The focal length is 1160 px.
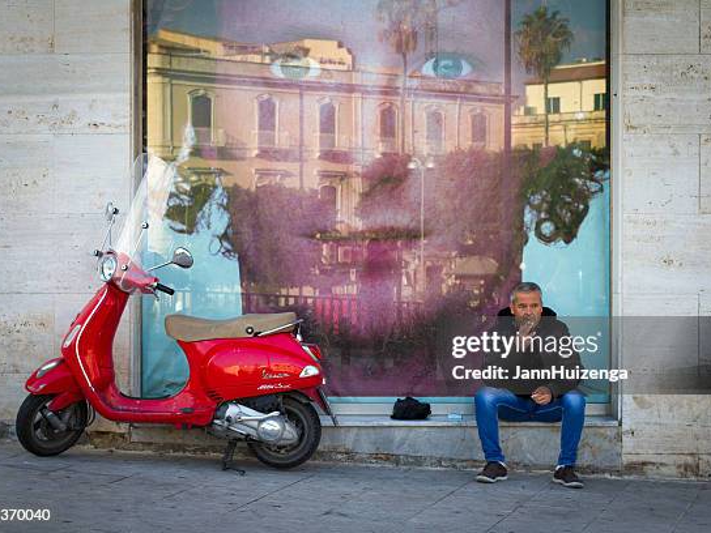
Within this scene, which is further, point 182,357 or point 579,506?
point 182,357

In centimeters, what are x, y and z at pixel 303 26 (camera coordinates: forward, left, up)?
(830, 37, 172)

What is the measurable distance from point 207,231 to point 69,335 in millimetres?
1358

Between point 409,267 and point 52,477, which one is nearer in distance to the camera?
point 52,477

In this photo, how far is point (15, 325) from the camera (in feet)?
26.5

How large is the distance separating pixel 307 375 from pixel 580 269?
7.26 ft

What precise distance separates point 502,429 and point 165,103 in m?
3.29

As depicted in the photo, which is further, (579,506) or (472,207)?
(472,207)

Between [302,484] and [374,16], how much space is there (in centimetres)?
338

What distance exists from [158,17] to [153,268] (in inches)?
78.2

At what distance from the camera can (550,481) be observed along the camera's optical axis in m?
7.47

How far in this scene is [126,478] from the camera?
701cm

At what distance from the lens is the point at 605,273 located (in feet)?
26.6

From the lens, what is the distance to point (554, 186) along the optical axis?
8.21 meters

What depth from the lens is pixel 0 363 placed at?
8.10 metres

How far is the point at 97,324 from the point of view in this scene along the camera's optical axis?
24.3 feet

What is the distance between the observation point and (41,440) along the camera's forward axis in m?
7.51

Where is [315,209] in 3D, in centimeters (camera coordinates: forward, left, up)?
(832, 29, 41)

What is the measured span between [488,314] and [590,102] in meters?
1.66

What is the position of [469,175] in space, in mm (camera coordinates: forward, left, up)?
(8259, -815, 648)

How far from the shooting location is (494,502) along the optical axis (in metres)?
6.79
